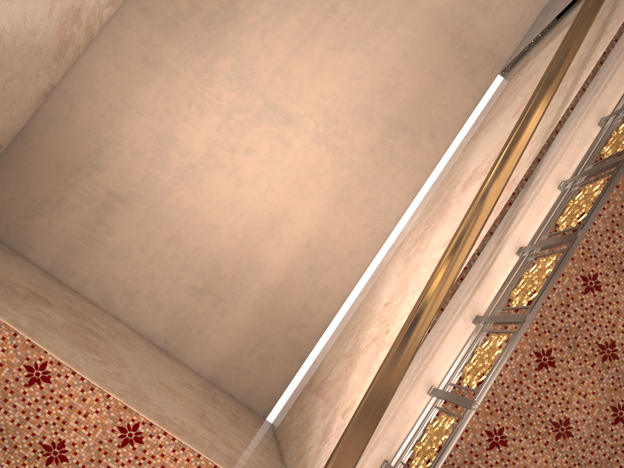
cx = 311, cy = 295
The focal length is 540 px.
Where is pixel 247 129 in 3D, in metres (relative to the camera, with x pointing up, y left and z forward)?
(1.86, 0.73, 6.00)

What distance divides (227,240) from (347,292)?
1.44 meters

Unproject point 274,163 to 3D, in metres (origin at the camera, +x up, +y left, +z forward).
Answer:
(1.48, 0.42, 6.02)

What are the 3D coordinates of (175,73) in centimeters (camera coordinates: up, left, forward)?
(246, 151, 594)

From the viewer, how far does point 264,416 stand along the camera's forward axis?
230 inches

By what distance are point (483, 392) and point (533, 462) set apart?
1.14m

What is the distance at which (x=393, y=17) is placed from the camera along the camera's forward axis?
6.30 metres

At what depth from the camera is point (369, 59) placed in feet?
20.5

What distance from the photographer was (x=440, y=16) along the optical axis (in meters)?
6.38

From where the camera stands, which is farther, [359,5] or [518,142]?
[359,5]

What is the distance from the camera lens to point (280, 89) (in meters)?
6.08

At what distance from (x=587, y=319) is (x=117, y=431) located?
272cm

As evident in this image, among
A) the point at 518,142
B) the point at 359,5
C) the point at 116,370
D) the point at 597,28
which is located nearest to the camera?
the point at 518,142

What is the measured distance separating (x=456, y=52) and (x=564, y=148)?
3.98 meters

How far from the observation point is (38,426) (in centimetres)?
275

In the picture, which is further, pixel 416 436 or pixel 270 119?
pixel 270 119

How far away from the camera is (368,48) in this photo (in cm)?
624

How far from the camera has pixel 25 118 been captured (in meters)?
5.64

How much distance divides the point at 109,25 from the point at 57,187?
189cm

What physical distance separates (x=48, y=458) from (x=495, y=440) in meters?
2.41

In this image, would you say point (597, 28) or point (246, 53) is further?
point (246, 53)

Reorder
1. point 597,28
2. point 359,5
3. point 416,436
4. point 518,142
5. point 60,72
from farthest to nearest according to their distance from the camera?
point 359,5, point 60,72, point 597,28, point 518,142, point 416,436

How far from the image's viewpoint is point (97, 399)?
280cm
